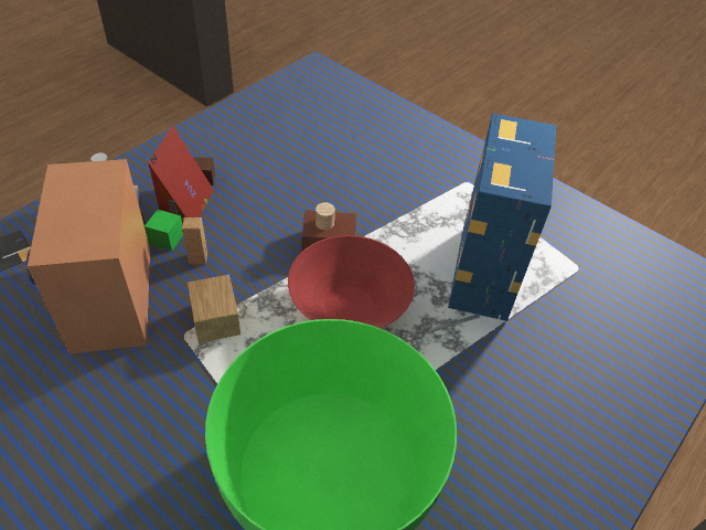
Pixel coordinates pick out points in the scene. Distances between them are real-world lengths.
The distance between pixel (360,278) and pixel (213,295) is 172mm.
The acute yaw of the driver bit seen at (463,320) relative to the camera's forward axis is 65°.
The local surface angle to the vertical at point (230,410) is 9°.
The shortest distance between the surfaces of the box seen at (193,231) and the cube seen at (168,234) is 23mm.
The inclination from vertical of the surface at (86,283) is 0°.
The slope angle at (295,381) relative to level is 71°.
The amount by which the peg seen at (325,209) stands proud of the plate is 24mm.
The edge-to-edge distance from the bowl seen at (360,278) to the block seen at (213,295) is 58mm.
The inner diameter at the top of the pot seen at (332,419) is 203mm.
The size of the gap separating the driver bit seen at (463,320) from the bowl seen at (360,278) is 47mm.
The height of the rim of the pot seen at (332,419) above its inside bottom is 99mm.
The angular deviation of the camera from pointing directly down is 42°.
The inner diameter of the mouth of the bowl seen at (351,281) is 136mm.
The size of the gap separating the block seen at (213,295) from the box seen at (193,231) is 57mm.
